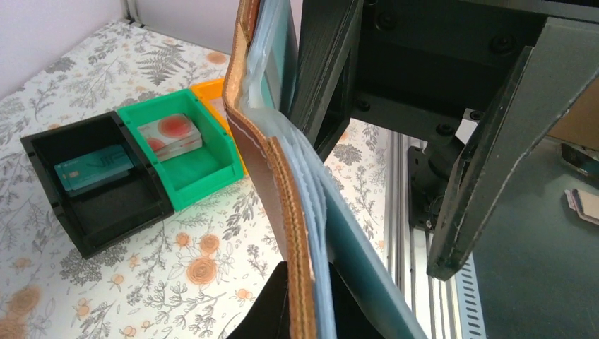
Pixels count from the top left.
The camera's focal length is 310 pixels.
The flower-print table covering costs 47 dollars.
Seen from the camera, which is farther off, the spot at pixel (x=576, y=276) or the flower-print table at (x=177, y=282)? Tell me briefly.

The spot at pixel (x=576, y=276) is more distant.

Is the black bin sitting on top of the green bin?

No, they are side by side.

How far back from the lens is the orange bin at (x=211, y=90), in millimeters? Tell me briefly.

Its depth is about 553 mm.

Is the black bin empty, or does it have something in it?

It has a teal item in it.

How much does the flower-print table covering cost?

47 dollars

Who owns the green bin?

Can't tell from the photo.

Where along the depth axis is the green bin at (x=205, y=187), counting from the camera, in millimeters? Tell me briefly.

The green bin at (x=205, y=187) sits about 465 mm away.

